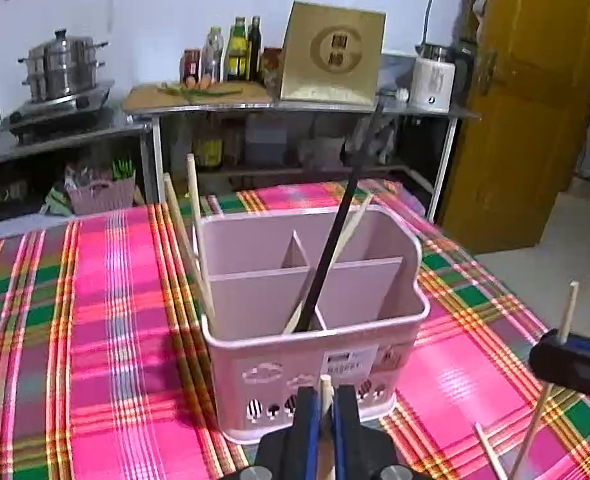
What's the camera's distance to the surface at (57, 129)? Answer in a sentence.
Its depth is about 38.7 in.

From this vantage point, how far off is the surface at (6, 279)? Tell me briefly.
About 16.5 in.

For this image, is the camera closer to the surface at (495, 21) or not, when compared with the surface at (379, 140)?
yes

